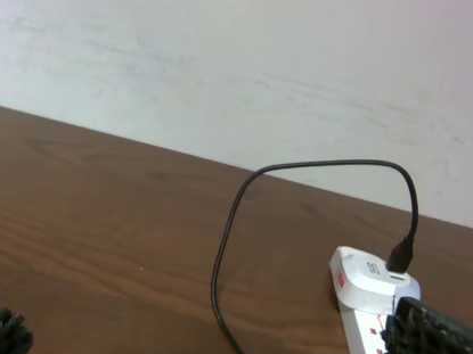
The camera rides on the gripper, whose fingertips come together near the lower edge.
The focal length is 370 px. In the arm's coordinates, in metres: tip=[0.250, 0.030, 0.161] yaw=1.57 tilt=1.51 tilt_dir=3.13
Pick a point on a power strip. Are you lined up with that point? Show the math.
Power strip: at (363, 323)
Going straight down, the gripper lands: below the image
Offset right in the image ~ 0.174 m
Offset up in the image ~ 0.170 m
Image right, in the arm's axes = (cos(yaw), sin(yaw)) = (cos(1.57), sin(1.57)) = (0.001, 1.000)
Image up, in the arm's axes = (-sin(yaw), cos(yaw)) = (-1.000, 0.001)
Move = offset right * image right + offset up * image up = 0.174 * (0.001, 1.000) + 0.170 * (-1.000, 0.001) = (-0.170, 0.174) m
Target = tip + move = (0.250, 0.030) + (-0.170, 0.174) = (0.080, 0.204) m
Distance to move = sqrt((-0.170)**2 + 0.174**2) = 0.243 m
Lined up (within 0.02 m)? 0.243 >= 0.02, so no
